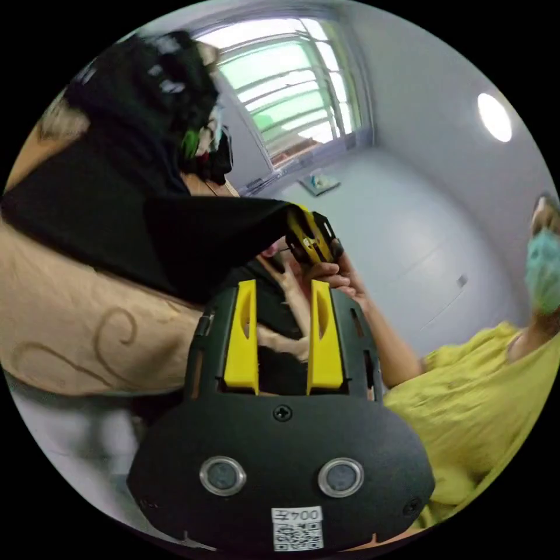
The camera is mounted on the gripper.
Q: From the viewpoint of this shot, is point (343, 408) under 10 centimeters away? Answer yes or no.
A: yes
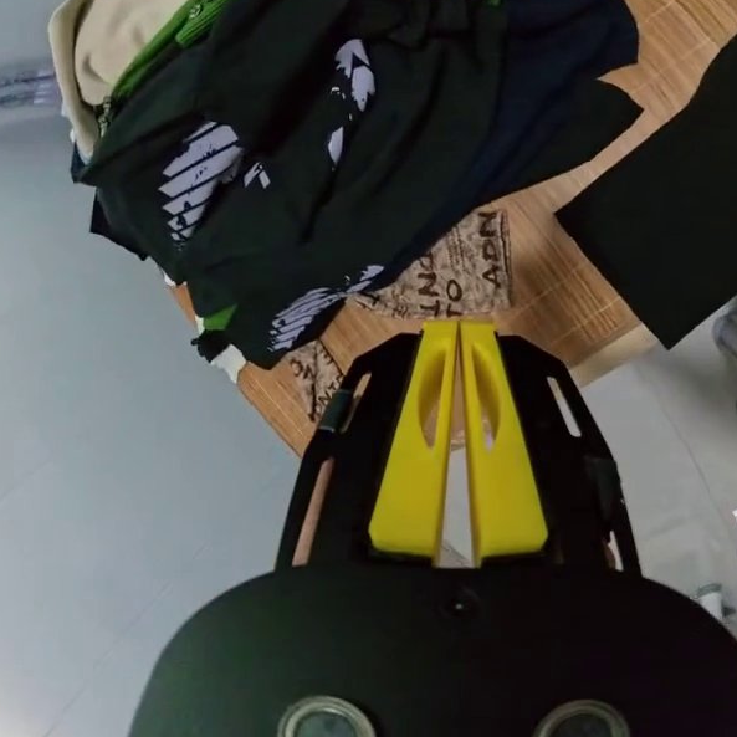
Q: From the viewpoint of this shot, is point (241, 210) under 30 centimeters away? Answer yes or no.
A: no
